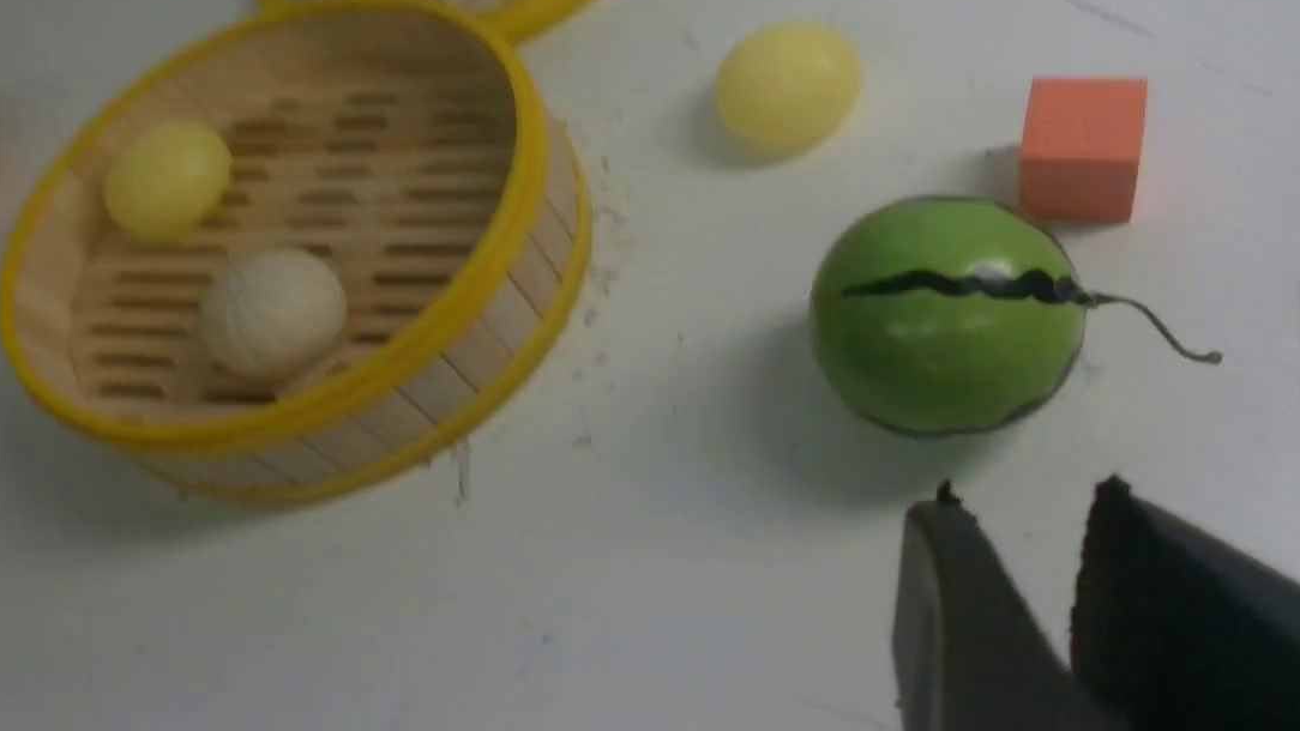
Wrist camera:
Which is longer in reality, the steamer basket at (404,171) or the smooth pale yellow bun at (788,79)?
The steamer basket
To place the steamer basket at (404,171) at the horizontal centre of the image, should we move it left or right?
Right
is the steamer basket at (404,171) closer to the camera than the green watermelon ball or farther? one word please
Farther
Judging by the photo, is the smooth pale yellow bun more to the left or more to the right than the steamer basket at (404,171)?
Right
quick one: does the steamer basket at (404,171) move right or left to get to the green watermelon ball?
Right
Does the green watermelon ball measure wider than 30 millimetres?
Yes
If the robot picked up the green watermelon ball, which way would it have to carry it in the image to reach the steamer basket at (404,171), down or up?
Up
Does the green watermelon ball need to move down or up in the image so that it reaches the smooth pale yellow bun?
Up
